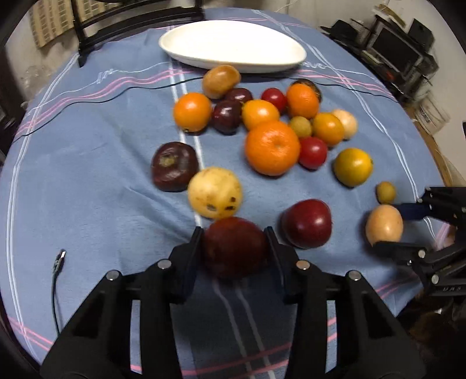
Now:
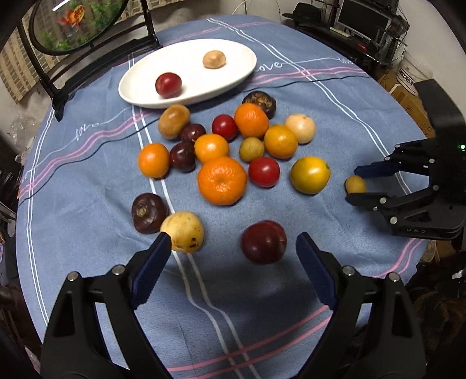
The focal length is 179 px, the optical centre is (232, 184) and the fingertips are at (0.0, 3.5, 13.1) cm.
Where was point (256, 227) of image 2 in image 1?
[307, 203]
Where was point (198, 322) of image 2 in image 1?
[212, 314]
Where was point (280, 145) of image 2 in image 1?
[330, 130]
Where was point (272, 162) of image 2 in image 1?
[321, 144]
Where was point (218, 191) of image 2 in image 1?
[273, 154]
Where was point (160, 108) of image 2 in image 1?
[204, 67]
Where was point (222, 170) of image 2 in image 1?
[281, 133]
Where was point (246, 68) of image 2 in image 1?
[296, 57]
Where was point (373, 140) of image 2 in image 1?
[398, 157]
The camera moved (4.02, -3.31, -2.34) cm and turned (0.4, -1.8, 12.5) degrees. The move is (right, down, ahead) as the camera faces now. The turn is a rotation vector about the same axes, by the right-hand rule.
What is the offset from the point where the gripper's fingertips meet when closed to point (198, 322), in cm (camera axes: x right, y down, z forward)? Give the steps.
Match in image 1: (212, 314)
Lens distortion: too large to triangulate
Estimated depth ~ 12.5 cm
Right of the camera ~ -3.1 cm
Down from the camera ~ 12.5 cm
From the fingertips = (right, down, depth) - fingertips = (-3.1, 12.5, 12.5) - (0.0, 3.5, 13.1) = (-3.1, 9.0, -0.6) cm
If I closed now, would that point be between the fingertips? no
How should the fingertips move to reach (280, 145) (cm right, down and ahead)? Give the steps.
Match in image 1: (330, 130)
Lens distortion: too large to triangulate
Estimated depth ~ 17.8 cm
Right of the camera ~ 4.9 cm
Down from the camera ~ -4.1 cm
From the fingertips = (right, down, depth) - fingertips = (4.9, -4.1, 17.8) - (0.0, 3.5, 13.1) = (4.9, -7.6, 4.7) cm
If I closed now, would that point be between the fingertips? no
